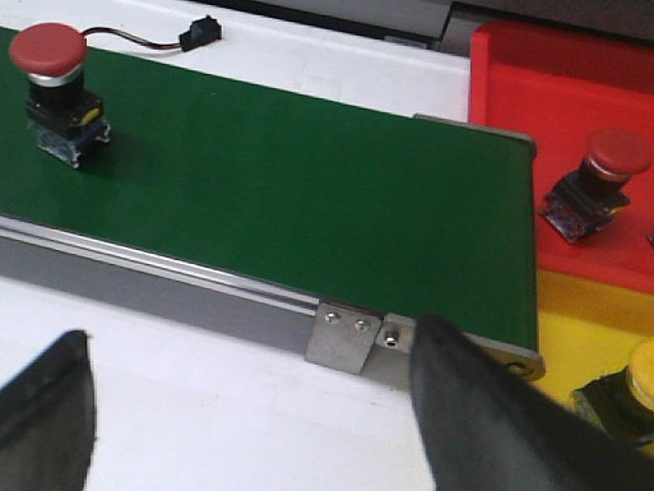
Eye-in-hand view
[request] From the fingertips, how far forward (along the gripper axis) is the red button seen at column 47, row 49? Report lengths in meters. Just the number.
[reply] 0.235
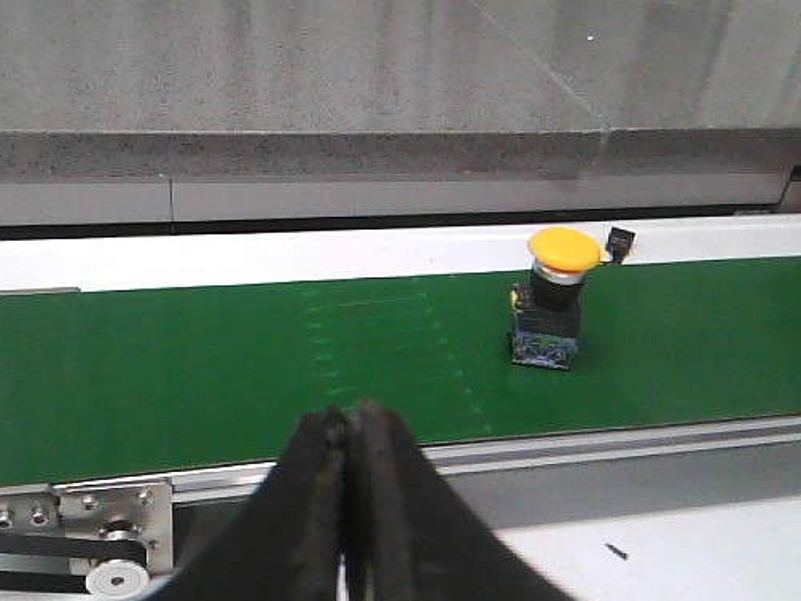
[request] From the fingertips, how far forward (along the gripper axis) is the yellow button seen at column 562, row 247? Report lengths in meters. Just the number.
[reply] 0.324
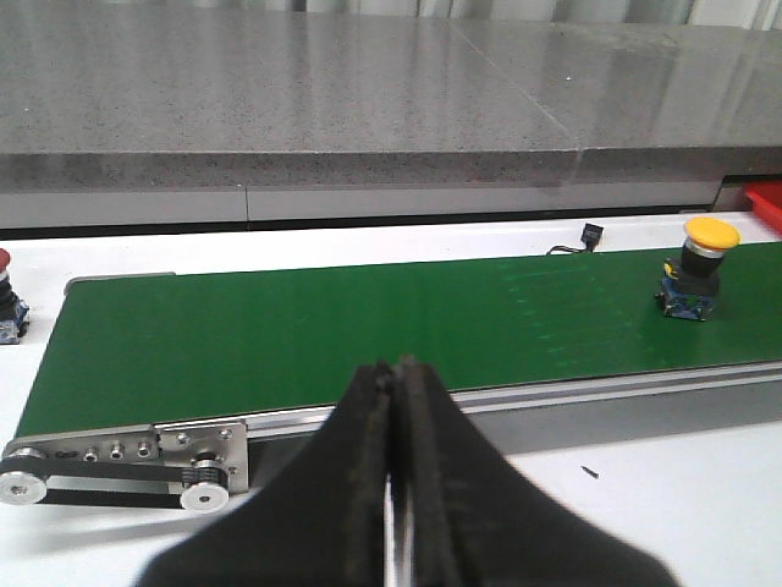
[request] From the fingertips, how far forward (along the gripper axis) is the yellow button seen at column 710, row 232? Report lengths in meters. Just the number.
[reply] 0.350
